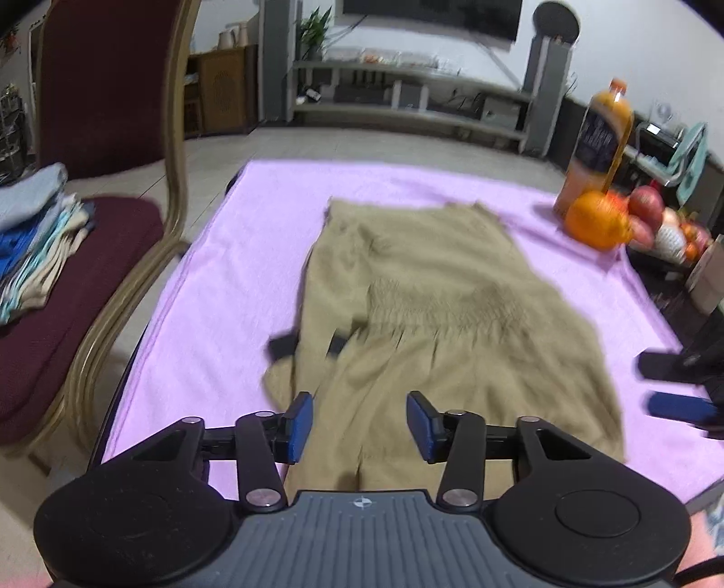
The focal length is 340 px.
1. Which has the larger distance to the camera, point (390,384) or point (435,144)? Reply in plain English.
Point (435,144) sits farther back.
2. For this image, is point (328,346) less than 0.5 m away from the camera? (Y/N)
Y
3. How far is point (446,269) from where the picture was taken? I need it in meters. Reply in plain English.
Depth: 0.339 m.
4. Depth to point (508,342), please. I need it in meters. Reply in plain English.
That's 0.251 m.
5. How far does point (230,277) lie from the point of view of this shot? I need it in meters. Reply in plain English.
The camera is 0.326 m from point (230,277).
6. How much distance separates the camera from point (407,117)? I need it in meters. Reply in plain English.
Depth: 1.961 m.
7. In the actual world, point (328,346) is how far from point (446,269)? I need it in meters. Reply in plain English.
Just about 0.156 m.
